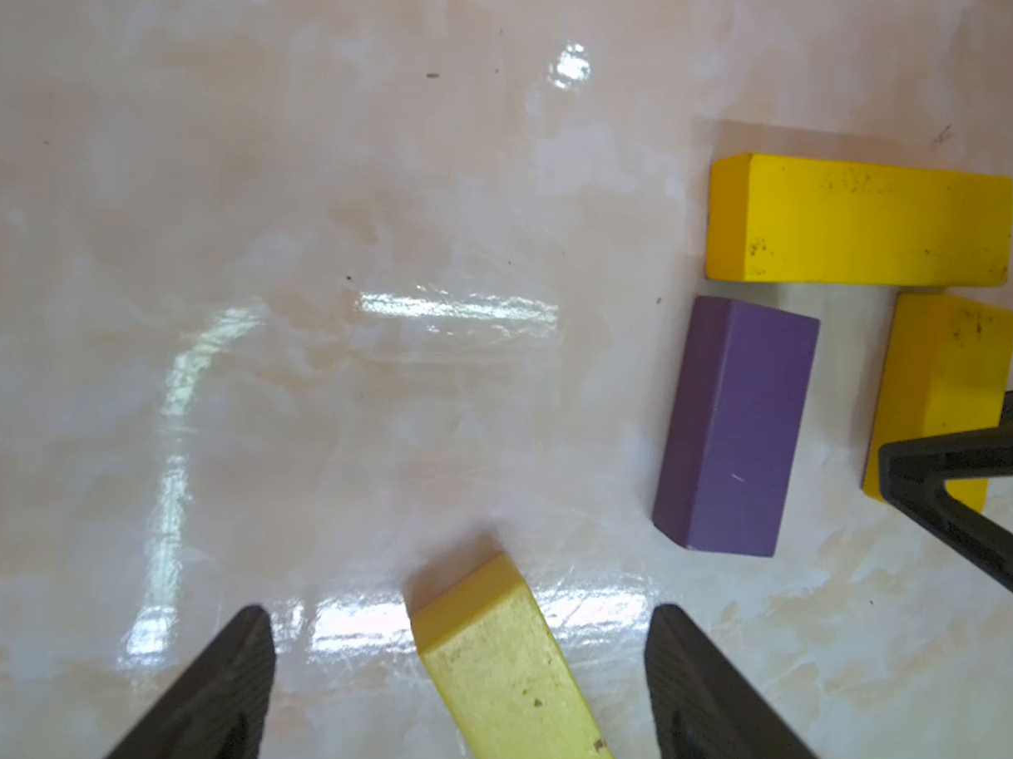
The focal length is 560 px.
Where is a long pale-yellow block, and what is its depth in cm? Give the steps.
Pixel: (515, 689)
Edge pixels: (462, 733), (572, 676)
Apparent span = sqrt((572 - 462)^2 + (733 - 676)^2) = 124 px
Real span: about 2.8 cm
Depth = focal length * real span / apparent span = 560 * 2.8 / 124 = 12.6 cm
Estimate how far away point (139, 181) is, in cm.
11.6
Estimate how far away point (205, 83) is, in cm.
11.8
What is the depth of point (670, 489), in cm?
14.8
